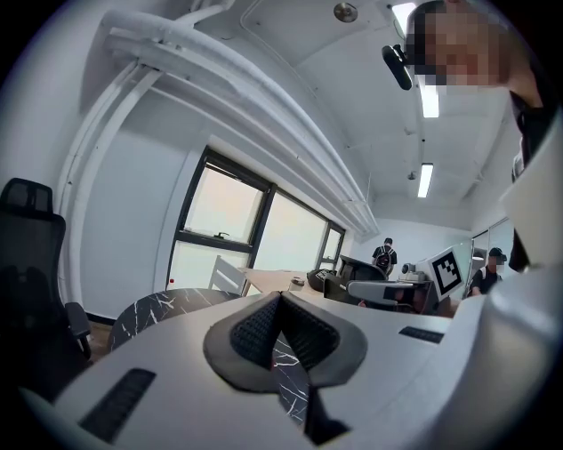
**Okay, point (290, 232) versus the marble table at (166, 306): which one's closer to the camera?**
the marble table at (166, 306)

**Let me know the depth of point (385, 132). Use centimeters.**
approx. 171.8 cm

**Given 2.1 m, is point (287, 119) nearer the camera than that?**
yes

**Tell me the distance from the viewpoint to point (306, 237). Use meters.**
approx. 2.382 m

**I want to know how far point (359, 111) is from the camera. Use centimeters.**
approx. 156.8 cm

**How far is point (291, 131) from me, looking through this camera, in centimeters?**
approx. 101.0 cm

